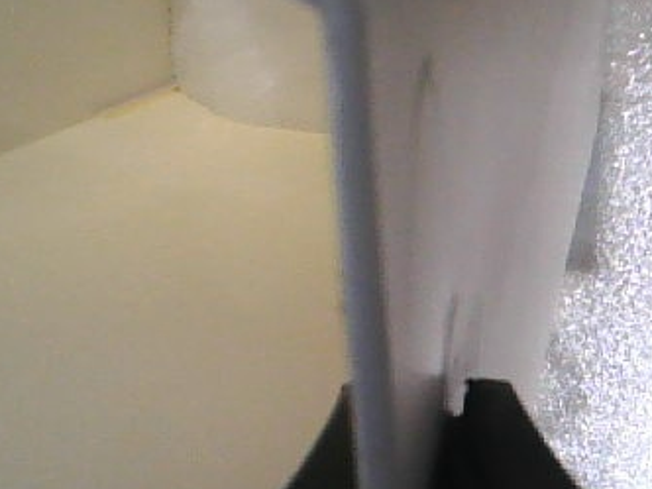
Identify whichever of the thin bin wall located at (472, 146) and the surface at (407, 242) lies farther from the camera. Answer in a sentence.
Of the pair the thin bin wall located at (472, 146) and the surface at (407, 242), the one farther out is the thin bin wall located at (472, 146).
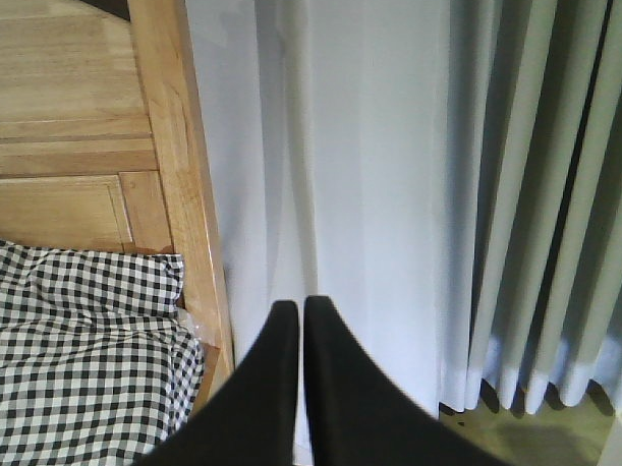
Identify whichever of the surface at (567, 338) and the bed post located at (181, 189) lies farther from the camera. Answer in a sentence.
Of the pair the surface at (567, 338) and the bed post located at (181, 189), the one farther out is the surface at (567, 338).
